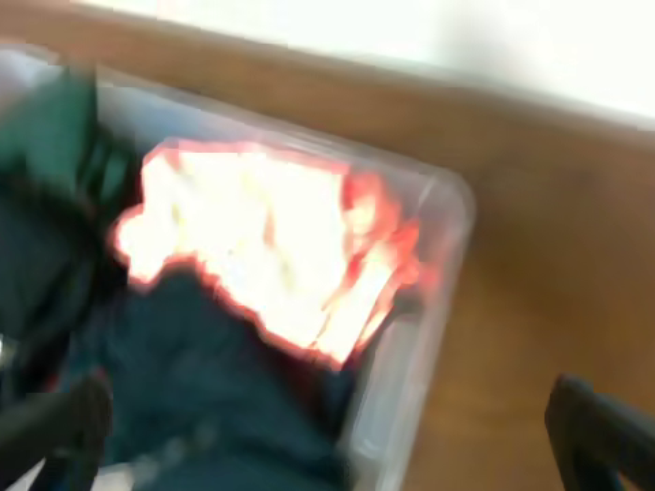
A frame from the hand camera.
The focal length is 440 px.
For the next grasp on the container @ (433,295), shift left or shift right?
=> Right.
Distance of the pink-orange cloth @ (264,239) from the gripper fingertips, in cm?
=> 22.5 cm.
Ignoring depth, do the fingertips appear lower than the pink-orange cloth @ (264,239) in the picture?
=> Yes.
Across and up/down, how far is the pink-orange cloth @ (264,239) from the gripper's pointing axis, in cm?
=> 4.6 cm to the left, 5.6 cm down.
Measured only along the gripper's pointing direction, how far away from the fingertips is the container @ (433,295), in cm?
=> 19.5 cm.
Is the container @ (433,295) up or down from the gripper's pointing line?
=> Down.
